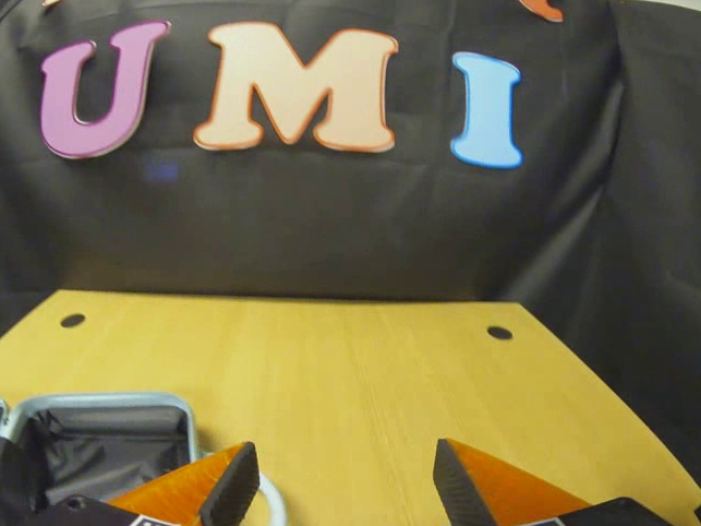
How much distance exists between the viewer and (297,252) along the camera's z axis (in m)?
0.663

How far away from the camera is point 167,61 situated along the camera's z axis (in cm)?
44.9

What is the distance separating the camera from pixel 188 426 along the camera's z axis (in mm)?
302

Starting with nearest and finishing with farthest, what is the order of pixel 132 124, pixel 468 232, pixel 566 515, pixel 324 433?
pixel 566 515
pixel 324 433
pixel 132 124
pixel 468 232

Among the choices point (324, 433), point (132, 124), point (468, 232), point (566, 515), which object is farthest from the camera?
point (468, 232)

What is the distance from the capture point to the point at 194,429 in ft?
0.914

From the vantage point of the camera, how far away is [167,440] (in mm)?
296

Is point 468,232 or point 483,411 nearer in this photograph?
point 483,411

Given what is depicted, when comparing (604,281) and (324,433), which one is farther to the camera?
(604,281)

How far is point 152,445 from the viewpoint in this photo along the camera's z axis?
0.933ft

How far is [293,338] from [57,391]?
15.79 inches

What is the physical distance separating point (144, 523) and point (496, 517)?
0.098 m

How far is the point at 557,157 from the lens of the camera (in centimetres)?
64.1

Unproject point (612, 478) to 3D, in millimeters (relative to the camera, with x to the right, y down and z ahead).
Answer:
(343, 298, 267)

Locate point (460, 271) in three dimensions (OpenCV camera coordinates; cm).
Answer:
(24.0, 1.7, 73.5)

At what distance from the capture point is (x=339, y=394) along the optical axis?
1.411ft

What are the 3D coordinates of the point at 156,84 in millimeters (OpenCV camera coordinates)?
(-335, -370, 470)

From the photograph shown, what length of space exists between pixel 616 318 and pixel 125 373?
3.051 feet

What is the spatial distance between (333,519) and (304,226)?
538 mm

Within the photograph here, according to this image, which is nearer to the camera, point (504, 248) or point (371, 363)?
point (371, 363)

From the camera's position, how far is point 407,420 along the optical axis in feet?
1.274

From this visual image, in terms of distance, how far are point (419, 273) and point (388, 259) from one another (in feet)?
0.258

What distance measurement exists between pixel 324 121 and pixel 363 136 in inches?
2.98
